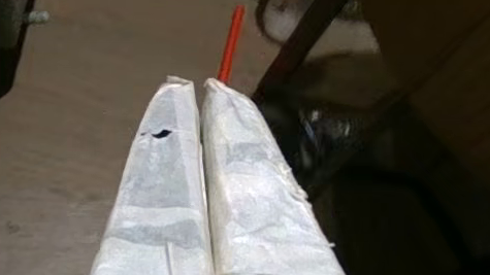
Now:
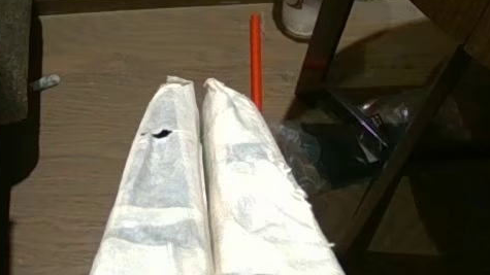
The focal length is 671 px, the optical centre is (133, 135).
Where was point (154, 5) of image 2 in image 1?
out of view
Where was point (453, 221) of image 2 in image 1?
[360, 234]
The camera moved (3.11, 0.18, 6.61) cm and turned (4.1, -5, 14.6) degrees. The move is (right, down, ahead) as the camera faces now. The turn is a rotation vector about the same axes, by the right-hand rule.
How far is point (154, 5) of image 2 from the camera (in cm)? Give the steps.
Same point in image 1: out of view, so can't triangulate
Depth ~ 97.4 cm
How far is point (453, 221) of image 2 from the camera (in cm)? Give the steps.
Same point in image 1: (360, 234)
Lens distortion: small
With the camera's turn undone = (360, 234) rotated by (-4.1, 5, -14.6) degrees = (455, 216)
Disparity in y = 216 - 221 = -5 px, too small to triangulate
Depth ~ 77.1 cm
